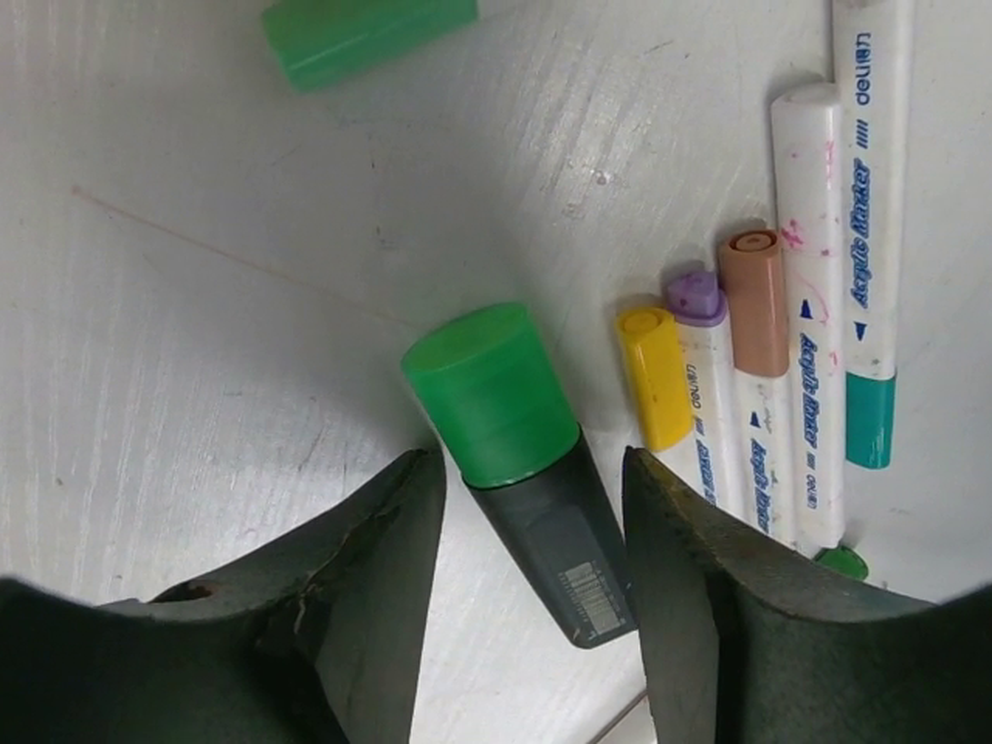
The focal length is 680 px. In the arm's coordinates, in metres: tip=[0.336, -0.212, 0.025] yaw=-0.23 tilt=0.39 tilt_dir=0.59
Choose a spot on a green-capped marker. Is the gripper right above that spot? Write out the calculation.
Green-capped marker: at (479, 371)
Where the gripper would land: (530, 462)
Error right in the picture ~ -0.011 m
Error up in the picture ~ 0.031 m
Picture right, in the arm's axes = (cos(yaw), sin(yaw)) = (cos(-0.23), sin(-0.23)) = (0.974, -0.228)
Picture up, in the arm's axes = (-sin(yaw), cos(yaw)) = (0.228, 0.974)
Move = error right * picture right + error up * picture up = -0.011 * (0.974, -0.228) + 0.031 * (0.228, 0.974) = (-0.004, 0.033) m
New position = tip + move = (0.336, -0.212) + (-0.004, 0.033) = (0.332, -0.179) m
Length of the move = sqrt((-0.004)**2 + 0.033**2) = 0.033 m
Lined up (within 0.02 m)? 0.033 >= 0.02, so no
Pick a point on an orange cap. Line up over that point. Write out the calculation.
Orange cap: at (752, 251)
Where the gripper would land: (530, 462)
Error right in the picture ~ 0.046 m
Error up in the picture ~ 0.045 m
Picture right, in the arm's axes = (cos(yaw), sin(yaw)) = (cos(-0.23), sin(-0.23)) = (0.974, -0.228)
Picture up, in the arm's axes = (-sin(yaw), cos(yaw)) = (0.228, 0.974)
Move = error right * picture right + error up * picture up = 0.046 * (0.974, -0.228) + 0.045 * (0.228, 0.974) = (0.055, 0.033) m
New position = tip + move = (0.336, -0.212) + (0.055, 0.033) = (0.391, -0.179) m
Length of the move = sqrt(0.055**2 + 0.033**2) = 0.064 m
Lined up already (within 0.02 m)? 0.064 >= 0.02, so no
